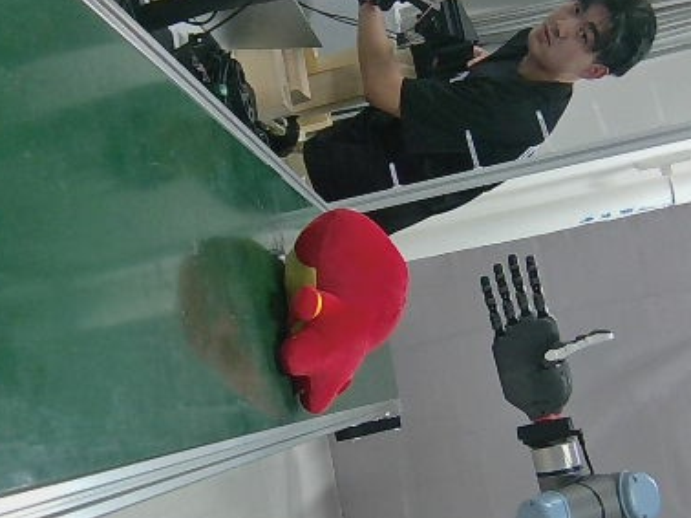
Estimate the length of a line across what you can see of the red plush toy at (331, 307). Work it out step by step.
Real size ≈ 11.3 cm
Opposite edges: (285, 269), (377, 346)
Apparent size = √((377 - 285)² + (346 - 269)²) = 120 px
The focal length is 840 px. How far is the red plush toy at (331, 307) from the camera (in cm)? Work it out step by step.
Depth = focal length · real size / apparent size = 840 · 11.3 / 120 = 79.1 cm
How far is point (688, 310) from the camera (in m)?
1.621
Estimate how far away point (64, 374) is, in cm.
35.7
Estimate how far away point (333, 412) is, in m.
0.903
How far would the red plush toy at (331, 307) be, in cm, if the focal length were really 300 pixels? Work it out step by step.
Depth = focal length · real size / apparent size = 300 · 11.3 / 120 = 28.2 cm
